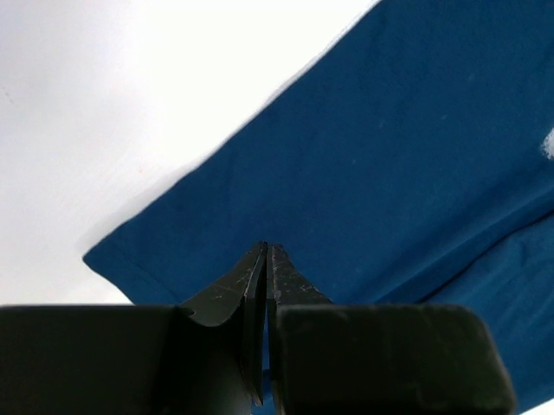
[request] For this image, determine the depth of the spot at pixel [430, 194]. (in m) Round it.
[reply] 0.21 meters
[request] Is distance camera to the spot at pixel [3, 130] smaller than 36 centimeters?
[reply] yes
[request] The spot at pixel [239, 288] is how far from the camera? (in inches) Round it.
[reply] 4 inches
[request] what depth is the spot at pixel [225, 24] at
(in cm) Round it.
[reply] 19 centimeters
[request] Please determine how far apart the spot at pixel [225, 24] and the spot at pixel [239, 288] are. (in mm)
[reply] 159 millimeters
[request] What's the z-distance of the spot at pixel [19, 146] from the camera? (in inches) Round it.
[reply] 8 inches
